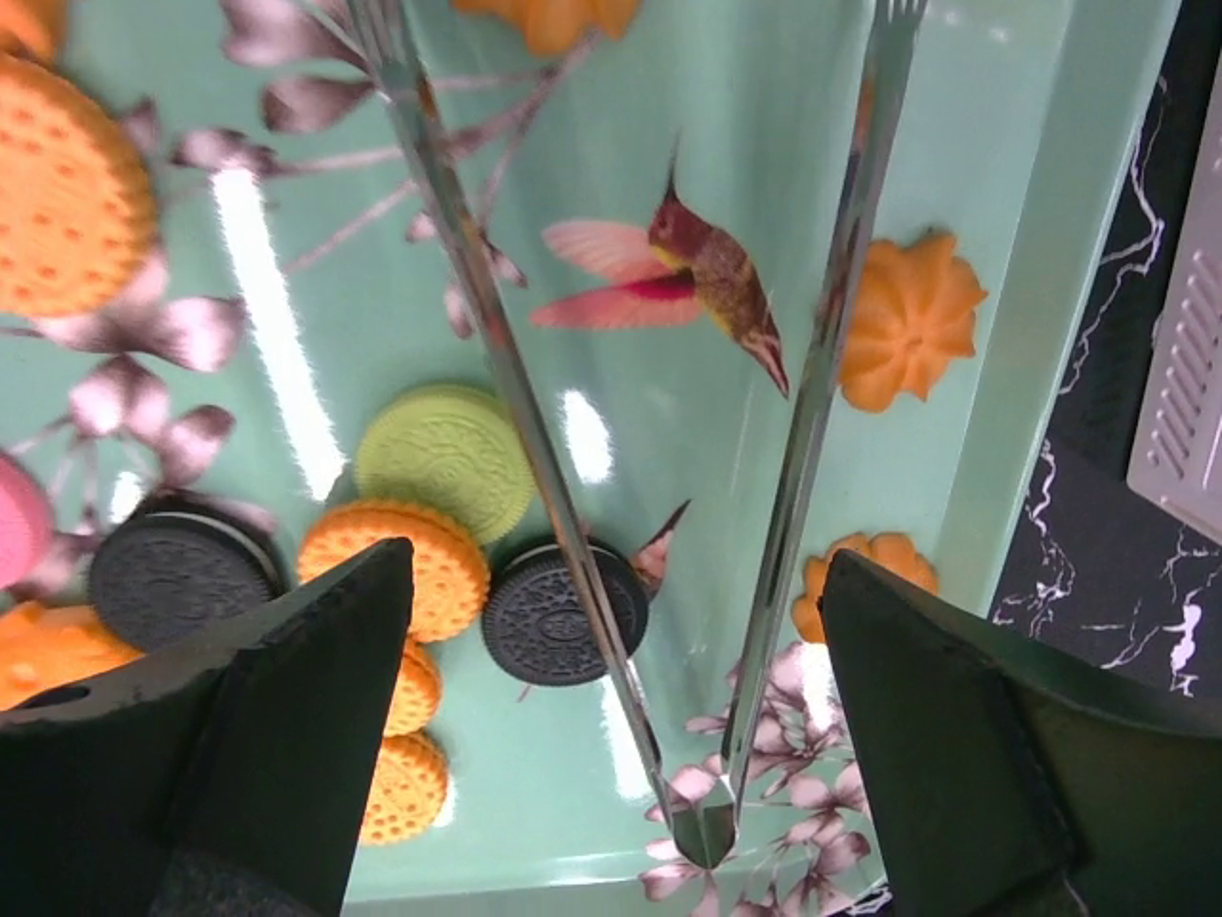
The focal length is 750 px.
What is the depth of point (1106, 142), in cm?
16.0
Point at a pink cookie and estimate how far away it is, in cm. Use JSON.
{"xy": [23, 501], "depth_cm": 18.1}
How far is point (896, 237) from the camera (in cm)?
17.7
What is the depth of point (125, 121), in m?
0.149
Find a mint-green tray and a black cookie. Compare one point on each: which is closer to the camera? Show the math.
Mint-green tray: at (291, 209), depth ≈ 16.0 cm
Black cookie: at (180, 568), depth ≈ 18.4 cm
Depths: 16.0 < 18.4
Closer: mint-green tray
